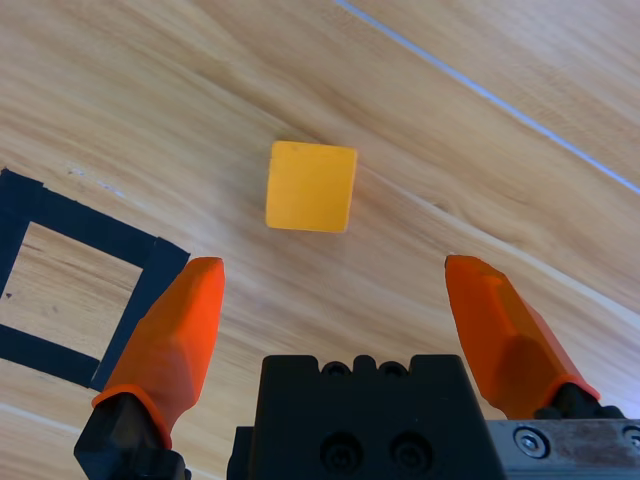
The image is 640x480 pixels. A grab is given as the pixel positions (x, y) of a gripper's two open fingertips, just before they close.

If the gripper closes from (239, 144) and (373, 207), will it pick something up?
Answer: Yes

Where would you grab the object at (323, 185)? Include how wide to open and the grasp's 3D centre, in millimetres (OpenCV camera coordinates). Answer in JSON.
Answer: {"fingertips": [[248, 179], [363, 187]], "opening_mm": 60, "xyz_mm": [-7, -34, 206]}

